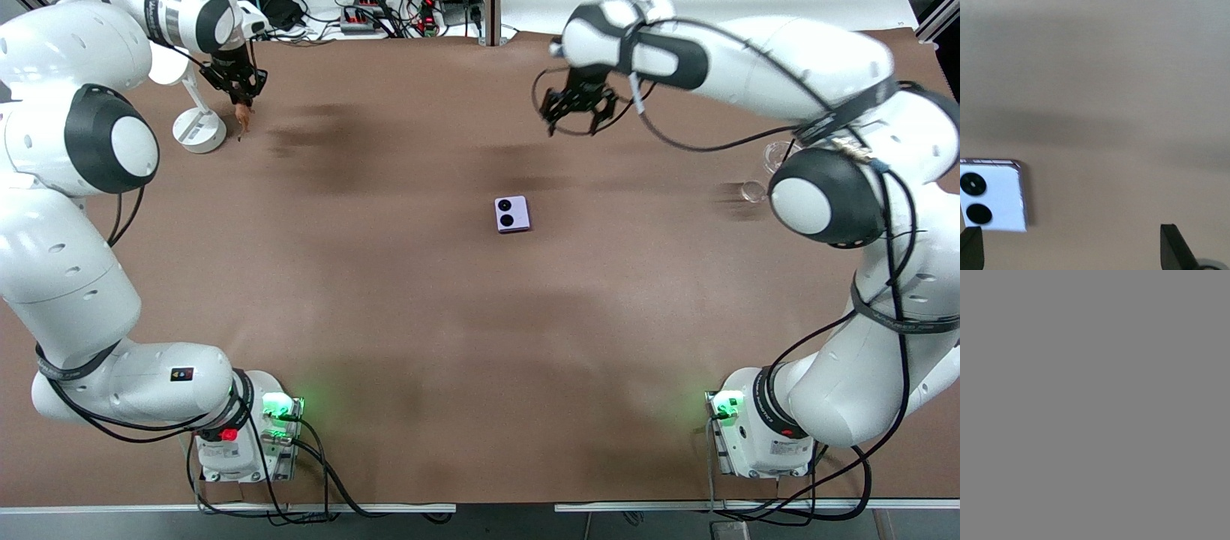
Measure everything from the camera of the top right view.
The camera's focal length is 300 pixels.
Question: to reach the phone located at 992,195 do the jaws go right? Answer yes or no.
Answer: No

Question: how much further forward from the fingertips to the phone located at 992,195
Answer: Approximately 16.0 cm

